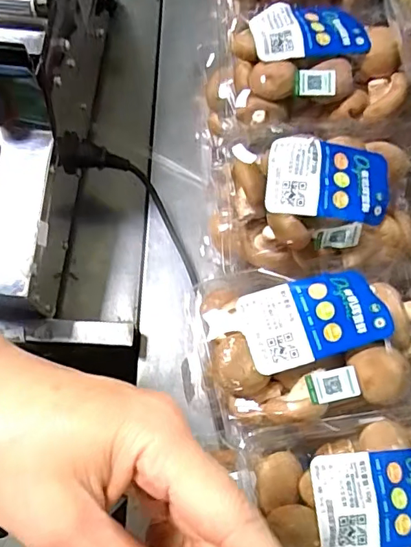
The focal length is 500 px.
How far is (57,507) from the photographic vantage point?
0.486 feet

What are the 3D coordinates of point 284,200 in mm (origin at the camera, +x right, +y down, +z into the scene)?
(58, -52, 380)

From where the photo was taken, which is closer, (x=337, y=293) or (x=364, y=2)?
(x=337, y=293)

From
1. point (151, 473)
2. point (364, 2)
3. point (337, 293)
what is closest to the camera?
point (151, 473)

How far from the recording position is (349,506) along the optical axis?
0.305 metres

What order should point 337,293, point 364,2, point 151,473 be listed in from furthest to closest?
point 364,2
point 337,293
point 151,473

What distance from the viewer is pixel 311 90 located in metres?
0.433

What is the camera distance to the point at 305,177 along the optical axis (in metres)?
0.376

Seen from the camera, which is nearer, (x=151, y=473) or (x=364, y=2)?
(x=151, y=473)

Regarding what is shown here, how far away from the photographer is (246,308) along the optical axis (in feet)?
1.191

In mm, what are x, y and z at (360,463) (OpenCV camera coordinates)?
(99, 123, 318)

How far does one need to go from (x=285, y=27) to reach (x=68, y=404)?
1.275 feet

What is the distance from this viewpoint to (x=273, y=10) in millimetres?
450

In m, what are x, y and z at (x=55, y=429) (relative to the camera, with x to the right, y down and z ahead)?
(-0.048, 0.050, 0.154)

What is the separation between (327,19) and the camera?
0.456m

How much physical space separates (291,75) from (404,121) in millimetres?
109

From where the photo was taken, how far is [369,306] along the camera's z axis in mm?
351

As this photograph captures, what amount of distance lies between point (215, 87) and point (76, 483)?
0.453m

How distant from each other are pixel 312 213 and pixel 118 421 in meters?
0.265

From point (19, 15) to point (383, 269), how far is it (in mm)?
355

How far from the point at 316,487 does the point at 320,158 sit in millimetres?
228

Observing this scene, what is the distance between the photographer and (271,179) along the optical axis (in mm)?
383
